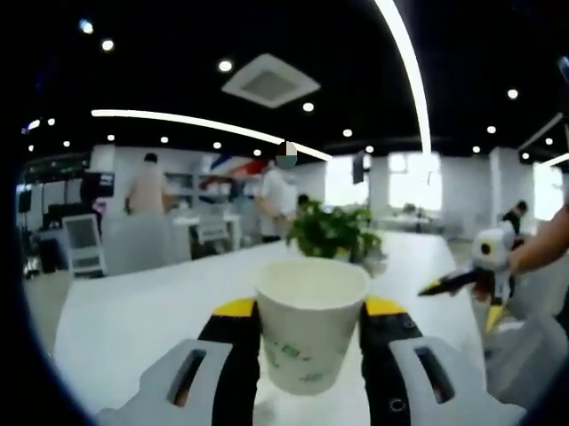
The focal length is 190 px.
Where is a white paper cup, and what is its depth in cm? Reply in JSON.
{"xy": [311, 343], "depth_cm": 7.7}
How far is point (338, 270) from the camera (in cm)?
11.2
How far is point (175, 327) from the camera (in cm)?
34.0
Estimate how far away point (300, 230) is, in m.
0.743
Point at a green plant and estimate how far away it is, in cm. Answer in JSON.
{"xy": [324, 234], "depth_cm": 64.4}
